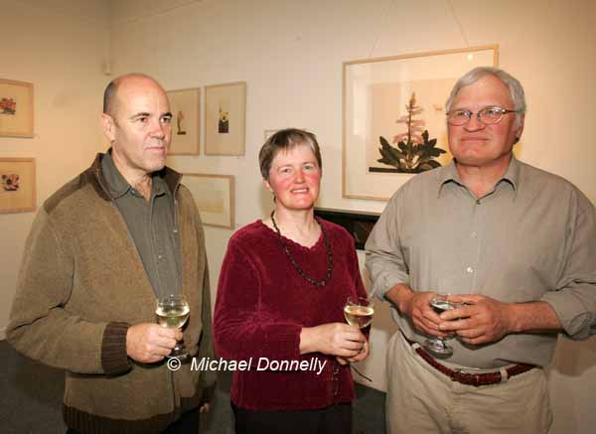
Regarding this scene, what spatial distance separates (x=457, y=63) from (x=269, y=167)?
5.82ft

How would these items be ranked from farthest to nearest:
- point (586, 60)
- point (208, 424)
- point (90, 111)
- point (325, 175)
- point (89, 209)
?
point (90, 111)
point (325, 175)
point (208, 424)
point (586, 60)
point (89, 209)

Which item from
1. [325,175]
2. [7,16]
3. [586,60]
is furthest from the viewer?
[7,16]

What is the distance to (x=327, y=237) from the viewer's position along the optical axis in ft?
6.04

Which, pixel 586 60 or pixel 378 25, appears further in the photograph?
pixel 378 25

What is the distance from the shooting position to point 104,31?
505 cm

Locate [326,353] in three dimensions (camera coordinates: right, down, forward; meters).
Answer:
(0.11, 0.51, 1.52)

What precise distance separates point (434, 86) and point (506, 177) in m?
1.39

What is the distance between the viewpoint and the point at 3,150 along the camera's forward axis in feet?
13.9

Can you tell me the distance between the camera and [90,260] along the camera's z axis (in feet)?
4.95

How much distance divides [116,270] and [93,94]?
4277 mm

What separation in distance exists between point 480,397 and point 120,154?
178 cm

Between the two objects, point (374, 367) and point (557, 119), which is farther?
point (374, 367)

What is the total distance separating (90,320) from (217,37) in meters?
3.43

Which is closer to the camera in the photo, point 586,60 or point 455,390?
point 455,390

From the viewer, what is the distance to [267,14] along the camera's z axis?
3.74 meters

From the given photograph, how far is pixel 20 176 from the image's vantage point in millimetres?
4367

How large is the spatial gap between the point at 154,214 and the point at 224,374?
236cm

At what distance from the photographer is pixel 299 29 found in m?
3.55

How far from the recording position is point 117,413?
1574 mm

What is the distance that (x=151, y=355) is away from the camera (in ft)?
4.67

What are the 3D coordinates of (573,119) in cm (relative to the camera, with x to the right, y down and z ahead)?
(167, -59, 246)

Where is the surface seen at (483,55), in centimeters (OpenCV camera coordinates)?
(122, -107, 268)
